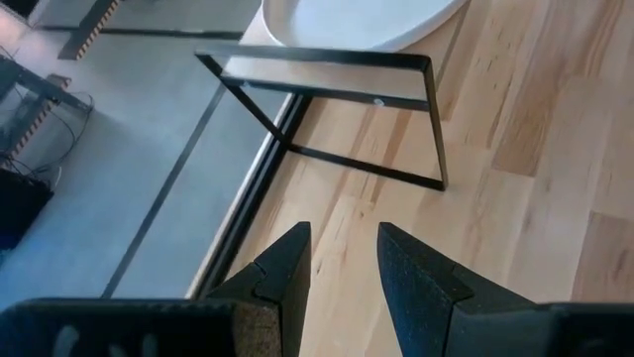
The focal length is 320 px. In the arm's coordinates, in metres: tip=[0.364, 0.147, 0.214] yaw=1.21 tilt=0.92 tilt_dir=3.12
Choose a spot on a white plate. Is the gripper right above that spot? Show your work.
White plate: pixel (379, 25)
Spot straight below the gripper: (432, 310)
Gap right in the picture ≈ 0.013 m (measured in the arm's xy plane; from this camera angle, the point appears left of the landing spot)
Gap up in the picture ≈ 0.182 m
Picture right, in the arm's axes = (cos(yaw), sin(yaw)) = (cos(1.21), sin(1.21)) = (0.353, 0.936)
Picture up, in the arm's axes = (-sin(yaw), cos(yaw)) = (-0.936, 0.353)
Move = gap right × picture right + gap up × picture up = 0.013 × (0.353, 0.936) + 0.182 × (-0.936, 0.353) = (-0.166, 0.076) m
New position = tip + move = (0.364, 0.147) + (-0.166, 0.076) = (0.198, 0.223) m
Distance to move = √((-0.166)² + 0.076²) = 0.183 m
Lined up (within 0.02 m)? 0.183 ≥ 0.02, so no
